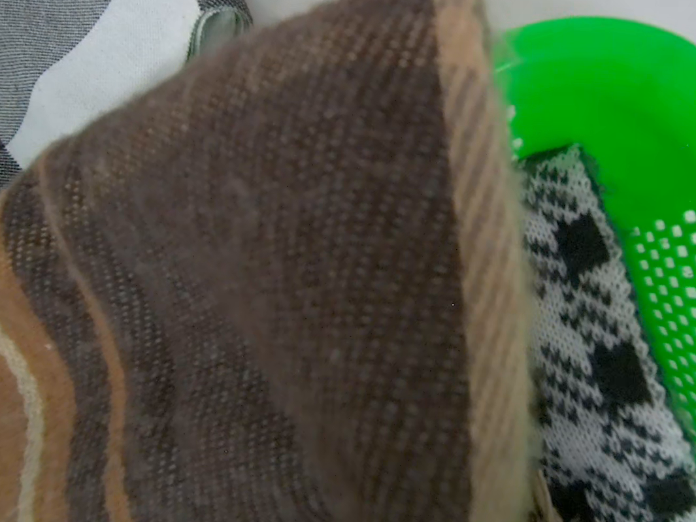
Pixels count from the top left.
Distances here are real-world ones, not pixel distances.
the spot at x=629, y=416 / the spot at x=69, y=116 distance: 0.335 m
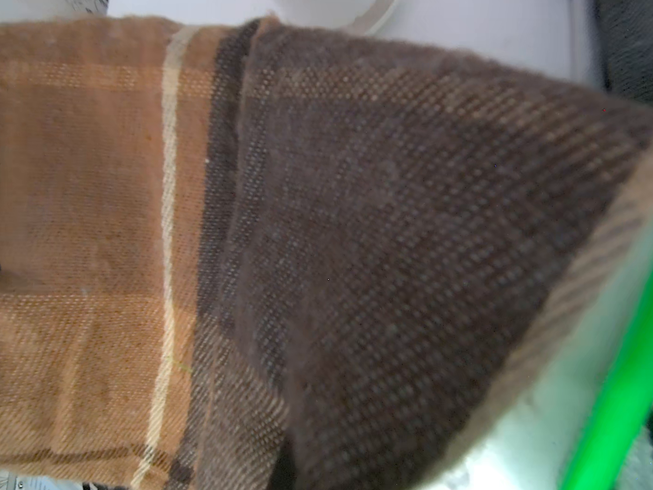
the spot at x=18, y=443 / the spot at x=159, y=474 distance: 0.059 m
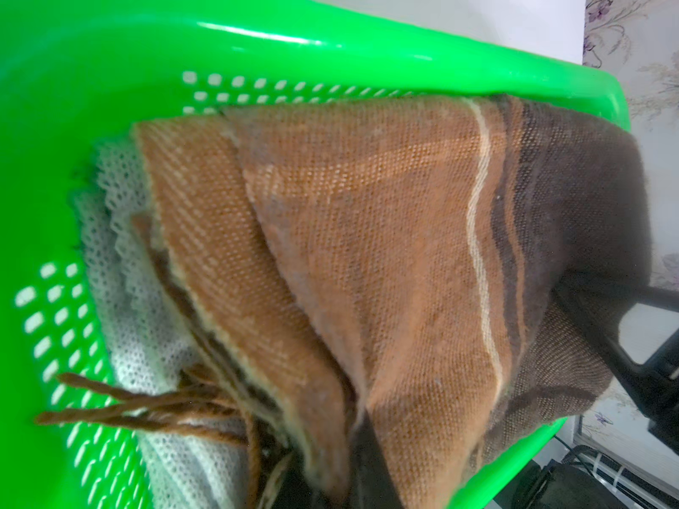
the spot at x=382, y=208 / the spot at x=304, y=190 distance: 0.029 m
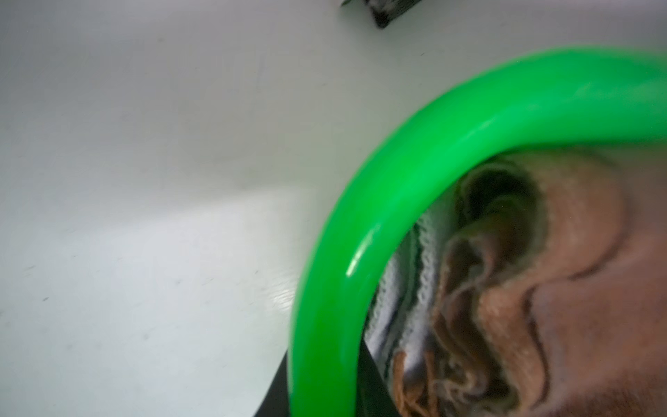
the spot at x=91, y=401 / the spot at x=75, y=331 distance: 0.054 m
